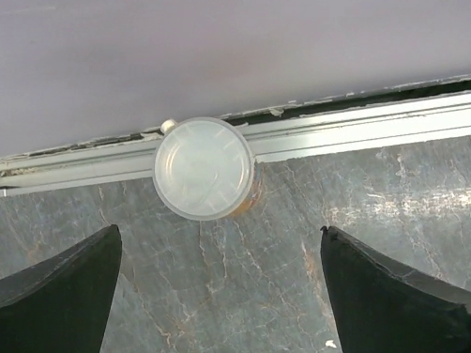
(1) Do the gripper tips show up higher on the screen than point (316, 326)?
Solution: Yes.
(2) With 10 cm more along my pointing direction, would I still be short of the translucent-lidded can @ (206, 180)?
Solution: No.
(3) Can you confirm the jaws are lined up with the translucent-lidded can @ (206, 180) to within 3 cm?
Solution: No.
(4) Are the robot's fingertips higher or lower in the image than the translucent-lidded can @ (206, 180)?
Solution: Lower.
